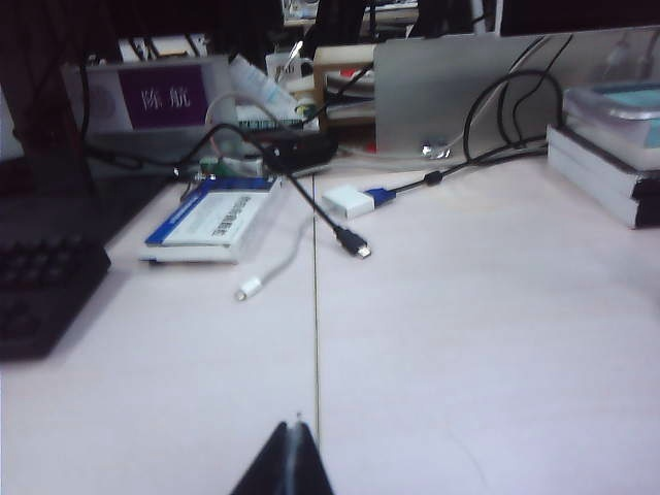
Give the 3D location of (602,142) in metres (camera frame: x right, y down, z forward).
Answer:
(0.303, -0.122, 0.541)

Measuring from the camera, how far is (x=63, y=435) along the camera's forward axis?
294 millimetres

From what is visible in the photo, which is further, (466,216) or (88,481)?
(466,216)

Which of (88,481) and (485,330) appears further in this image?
(485,330)

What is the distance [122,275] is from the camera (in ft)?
1.51

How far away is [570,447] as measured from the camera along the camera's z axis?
0.26 m

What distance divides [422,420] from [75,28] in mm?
643

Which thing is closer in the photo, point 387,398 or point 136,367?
point 387,398

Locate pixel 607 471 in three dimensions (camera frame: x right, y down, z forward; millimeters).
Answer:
(143, 119, 249)

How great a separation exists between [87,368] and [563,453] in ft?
1.06

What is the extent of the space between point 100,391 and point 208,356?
2.93 inches

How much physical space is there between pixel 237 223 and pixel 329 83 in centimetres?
33.8

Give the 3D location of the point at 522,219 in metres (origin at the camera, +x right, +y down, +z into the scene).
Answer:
(0.198, -0.032, 0.507)

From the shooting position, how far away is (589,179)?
0.54 meters

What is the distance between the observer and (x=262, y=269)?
1.480ft

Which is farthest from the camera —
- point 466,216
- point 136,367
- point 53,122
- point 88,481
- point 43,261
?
point 53,122

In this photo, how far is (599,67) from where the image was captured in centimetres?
61.0

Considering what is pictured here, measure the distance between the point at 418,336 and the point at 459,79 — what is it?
0.42 meters

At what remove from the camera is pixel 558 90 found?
22.56 inches

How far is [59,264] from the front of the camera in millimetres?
409

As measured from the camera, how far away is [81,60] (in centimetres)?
60.4

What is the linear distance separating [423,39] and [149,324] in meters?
0.49

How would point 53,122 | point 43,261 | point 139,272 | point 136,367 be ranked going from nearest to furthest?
point 136,367 < point 43,261 < point 139,272 < point 53,122
